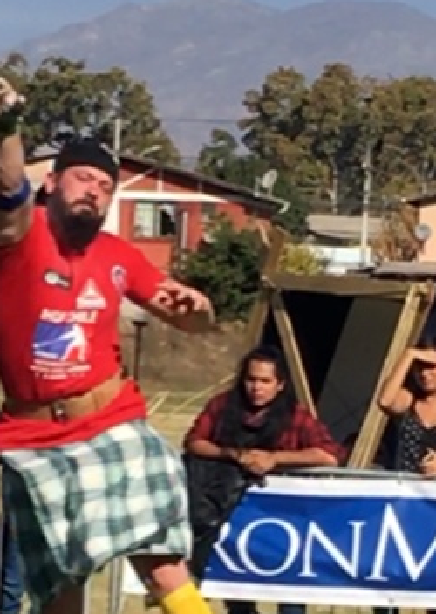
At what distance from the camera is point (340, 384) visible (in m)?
18.2

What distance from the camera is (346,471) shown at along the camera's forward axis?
401 inches

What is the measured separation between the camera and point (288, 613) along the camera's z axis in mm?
10269

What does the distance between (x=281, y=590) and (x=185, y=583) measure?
337 centimetres

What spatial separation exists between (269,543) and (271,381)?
71 cm

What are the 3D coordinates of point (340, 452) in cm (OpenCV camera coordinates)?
(58, 68, 1091)

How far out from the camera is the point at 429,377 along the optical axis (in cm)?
1061

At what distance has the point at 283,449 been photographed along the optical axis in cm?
1023

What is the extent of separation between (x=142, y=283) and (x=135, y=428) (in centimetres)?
42

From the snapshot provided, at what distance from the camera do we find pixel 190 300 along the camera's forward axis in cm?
688

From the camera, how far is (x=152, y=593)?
690 centimetres

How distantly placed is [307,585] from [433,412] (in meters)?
1.05

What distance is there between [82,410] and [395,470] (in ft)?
13.6

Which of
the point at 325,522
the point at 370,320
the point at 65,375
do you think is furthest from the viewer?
the point at 370,320

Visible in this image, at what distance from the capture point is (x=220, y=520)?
10193 millimetres

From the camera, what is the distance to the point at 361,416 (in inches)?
694

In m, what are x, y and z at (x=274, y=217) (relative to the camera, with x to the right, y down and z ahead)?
(1.76, -2.78, 72.21)

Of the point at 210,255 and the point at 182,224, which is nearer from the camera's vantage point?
the point at 210,255

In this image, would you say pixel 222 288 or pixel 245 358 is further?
pixel 222 288

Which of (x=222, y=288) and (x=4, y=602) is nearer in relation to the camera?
(x=4, y=602)

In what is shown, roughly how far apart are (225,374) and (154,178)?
27.3 m

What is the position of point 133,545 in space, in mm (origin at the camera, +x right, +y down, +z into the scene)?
(-243, 684, 6676)

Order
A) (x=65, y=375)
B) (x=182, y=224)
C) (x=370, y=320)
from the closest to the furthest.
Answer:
(x=65, y=375), (x=370, y=320), (x=182, y=224)
